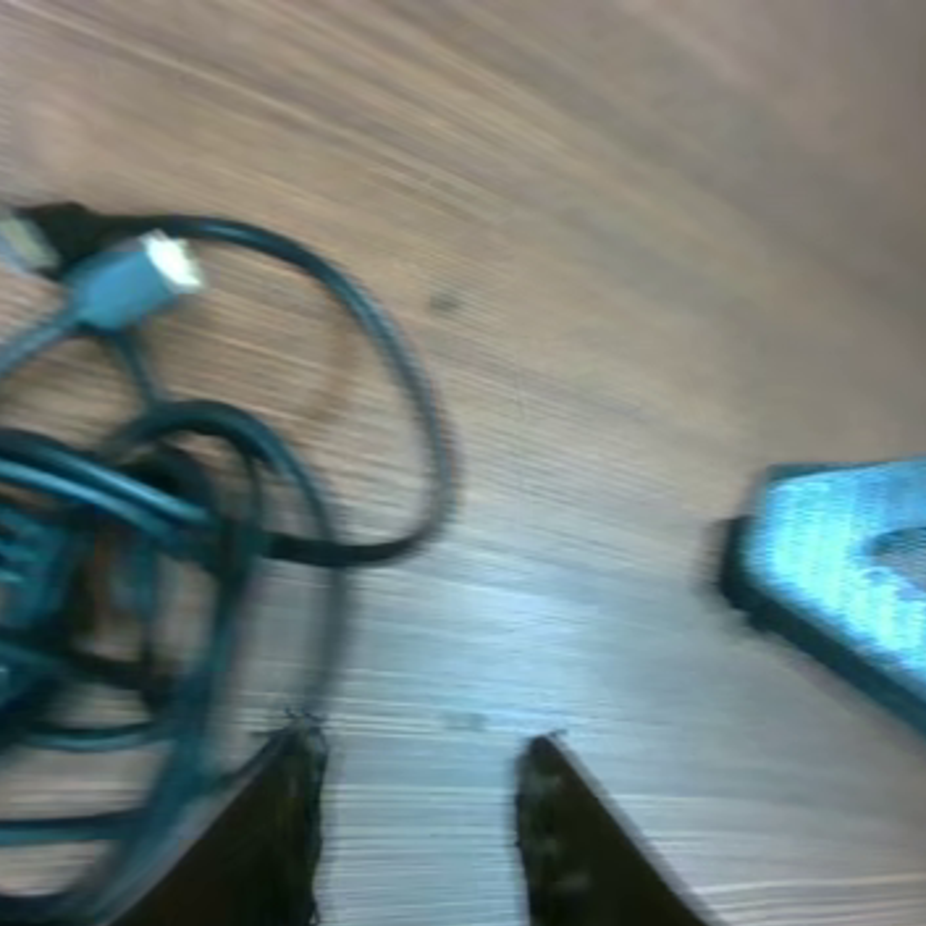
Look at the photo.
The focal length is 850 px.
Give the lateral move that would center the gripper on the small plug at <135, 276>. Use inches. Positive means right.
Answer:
-2.6
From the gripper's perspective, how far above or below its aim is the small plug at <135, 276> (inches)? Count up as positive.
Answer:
1.1
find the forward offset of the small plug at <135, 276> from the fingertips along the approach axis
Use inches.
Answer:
4.8
